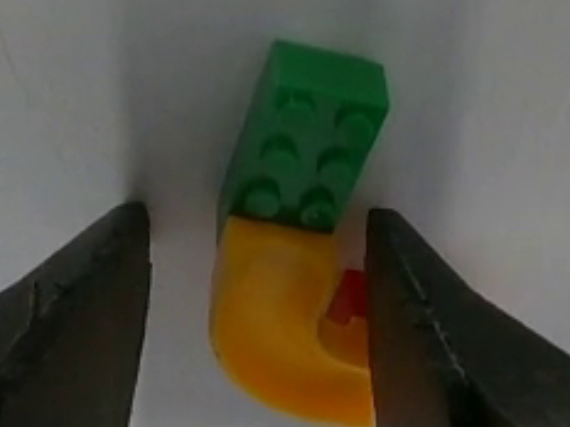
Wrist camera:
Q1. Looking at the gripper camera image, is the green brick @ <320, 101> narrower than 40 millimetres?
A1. Yes.

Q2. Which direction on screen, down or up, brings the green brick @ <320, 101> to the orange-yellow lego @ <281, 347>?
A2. Down.

